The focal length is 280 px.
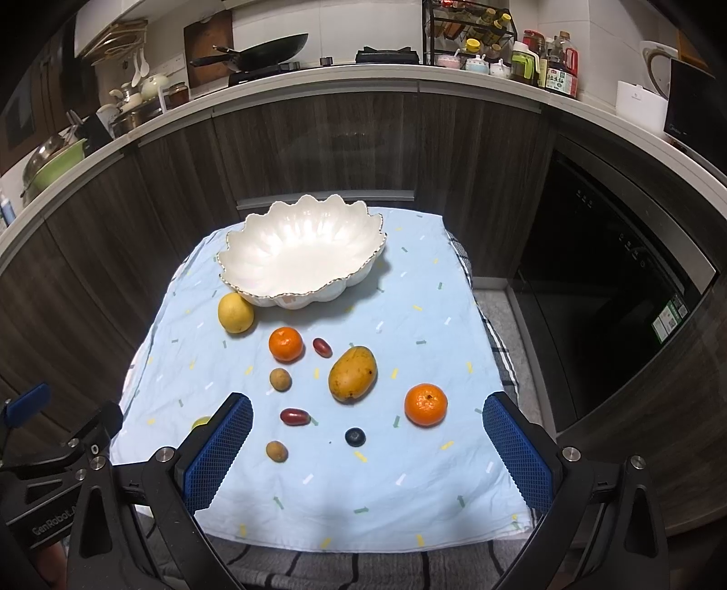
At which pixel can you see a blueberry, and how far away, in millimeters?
[355,436], 279 millimeters

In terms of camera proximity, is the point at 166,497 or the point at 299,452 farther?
the point at 299,452

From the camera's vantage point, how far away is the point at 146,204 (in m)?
0.751

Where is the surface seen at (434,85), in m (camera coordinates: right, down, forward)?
(0.168, -0.579, 0.523)

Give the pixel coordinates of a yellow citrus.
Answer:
(235, 312)

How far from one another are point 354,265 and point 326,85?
1.699 ft

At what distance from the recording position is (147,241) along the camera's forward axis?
793mm

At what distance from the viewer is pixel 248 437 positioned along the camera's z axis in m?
0.284

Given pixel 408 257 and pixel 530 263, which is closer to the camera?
pixel 408 257

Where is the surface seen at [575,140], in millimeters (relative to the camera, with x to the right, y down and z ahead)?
(525, -437, 460)

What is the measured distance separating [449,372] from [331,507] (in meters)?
0.210

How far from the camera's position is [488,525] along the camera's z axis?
20.0cm

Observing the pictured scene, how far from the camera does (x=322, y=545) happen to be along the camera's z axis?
20.6cm

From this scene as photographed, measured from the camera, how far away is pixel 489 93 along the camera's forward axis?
0.512 metres

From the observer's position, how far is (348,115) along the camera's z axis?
606 millimetres

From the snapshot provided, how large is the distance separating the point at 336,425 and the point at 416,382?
10.8 cm

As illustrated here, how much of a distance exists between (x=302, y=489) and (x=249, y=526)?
0.262 feet

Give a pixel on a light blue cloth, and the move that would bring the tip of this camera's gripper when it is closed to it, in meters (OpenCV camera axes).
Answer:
[409, 327], offset (0.056, -0.017, 0.255)

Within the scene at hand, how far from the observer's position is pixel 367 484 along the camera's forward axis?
0.818ft

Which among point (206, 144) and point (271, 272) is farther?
point (206, 144)

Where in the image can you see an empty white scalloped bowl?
[255,290]

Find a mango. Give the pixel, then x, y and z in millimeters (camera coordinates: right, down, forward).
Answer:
(353, 372), at (-16, 66, 306)
